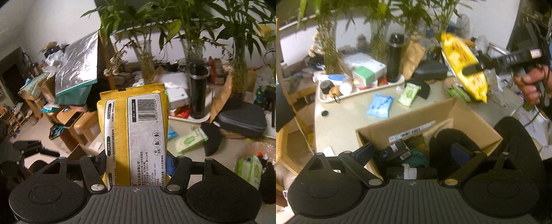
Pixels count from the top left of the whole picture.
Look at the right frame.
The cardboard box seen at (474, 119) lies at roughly 29 cm from the camera.
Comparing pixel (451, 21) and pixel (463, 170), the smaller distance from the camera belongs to pixel (463, 170).
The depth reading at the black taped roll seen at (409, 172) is 20 cm.
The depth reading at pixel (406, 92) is 53 cm.
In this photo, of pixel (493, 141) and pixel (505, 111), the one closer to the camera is pixel (493, 141).
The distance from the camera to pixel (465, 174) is 7 cm.
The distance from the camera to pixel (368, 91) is 54 cm.
